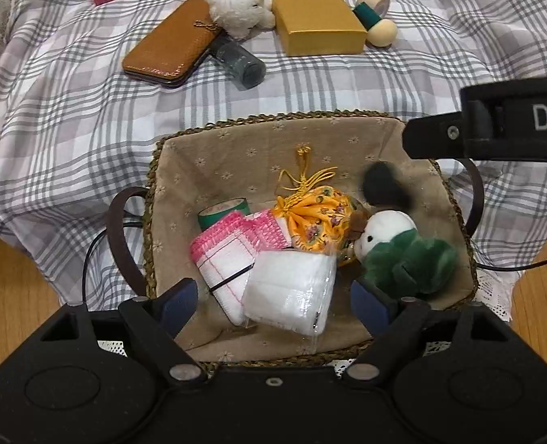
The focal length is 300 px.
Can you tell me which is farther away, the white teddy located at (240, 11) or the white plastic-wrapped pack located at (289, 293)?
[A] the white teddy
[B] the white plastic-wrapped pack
[A] the white teddy
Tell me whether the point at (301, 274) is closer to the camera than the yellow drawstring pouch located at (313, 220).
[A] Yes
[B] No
[A] Yes
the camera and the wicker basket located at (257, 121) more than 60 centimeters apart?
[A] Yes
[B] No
[B] No
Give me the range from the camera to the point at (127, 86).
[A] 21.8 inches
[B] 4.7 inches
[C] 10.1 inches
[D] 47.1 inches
[C] 10.1 inches
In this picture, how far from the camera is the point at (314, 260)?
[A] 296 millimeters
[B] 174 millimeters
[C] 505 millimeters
[B] 174 millimeters
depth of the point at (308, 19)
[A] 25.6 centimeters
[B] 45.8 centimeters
[A] 25.6 centimeters
